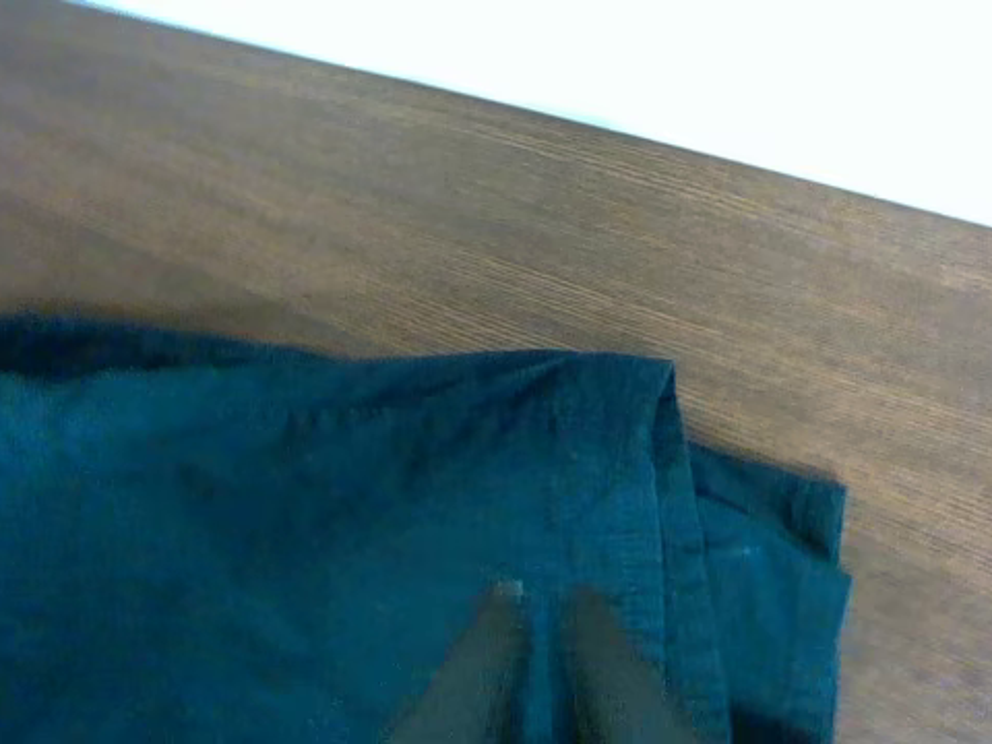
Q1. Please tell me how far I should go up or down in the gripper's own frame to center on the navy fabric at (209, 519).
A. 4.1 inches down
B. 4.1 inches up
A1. A. 4.1 inches down

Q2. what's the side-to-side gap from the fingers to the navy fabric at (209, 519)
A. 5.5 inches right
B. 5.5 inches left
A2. B. 5.5 inches left

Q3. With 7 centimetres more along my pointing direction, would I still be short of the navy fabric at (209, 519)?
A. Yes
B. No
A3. A. Yes

